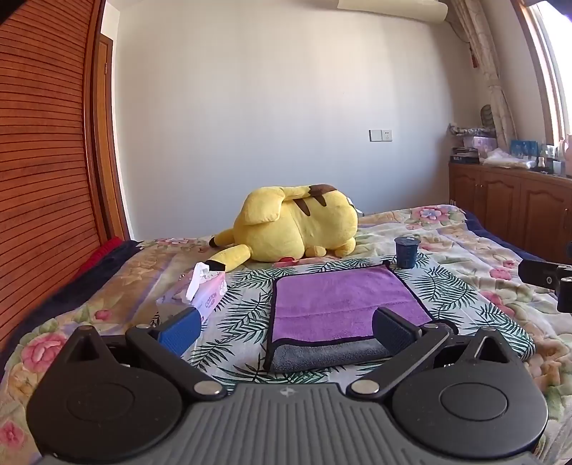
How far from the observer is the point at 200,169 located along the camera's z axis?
5.542ft

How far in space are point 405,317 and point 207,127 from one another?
1678 mm

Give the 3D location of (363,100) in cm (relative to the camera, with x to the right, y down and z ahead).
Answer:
(51.6, -101.1, 158.0)

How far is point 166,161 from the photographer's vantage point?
1.65 metres

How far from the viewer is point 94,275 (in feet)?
2.09

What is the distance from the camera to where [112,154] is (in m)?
1.52

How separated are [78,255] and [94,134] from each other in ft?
1.43

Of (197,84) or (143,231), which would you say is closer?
(197,84)

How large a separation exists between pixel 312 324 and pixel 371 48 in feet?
6.36

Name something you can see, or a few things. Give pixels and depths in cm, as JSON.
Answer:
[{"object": "pink tissue box", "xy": [200, 293], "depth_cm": 47.0}, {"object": "yellow plush toy", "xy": [297, 225], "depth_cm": 78.2}, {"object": "purple towel", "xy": [340, 300], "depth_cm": 50.1}, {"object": "dark blue cup", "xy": [405, 252], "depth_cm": 60.2}]

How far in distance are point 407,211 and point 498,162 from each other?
0.83 m

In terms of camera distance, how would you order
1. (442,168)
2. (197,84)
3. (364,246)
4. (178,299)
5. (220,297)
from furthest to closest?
1. (442,168)
2. (197,84)
3. (364,246)
4. (220,297)
5. (178,299)

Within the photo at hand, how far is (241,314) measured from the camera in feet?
1.61

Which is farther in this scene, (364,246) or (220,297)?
(364,246)

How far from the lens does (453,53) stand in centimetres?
140.7

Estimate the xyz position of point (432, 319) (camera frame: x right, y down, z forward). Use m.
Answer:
(0.245, 0.123, 0.397)

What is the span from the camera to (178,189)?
1.73m

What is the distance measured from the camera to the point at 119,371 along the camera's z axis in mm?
61
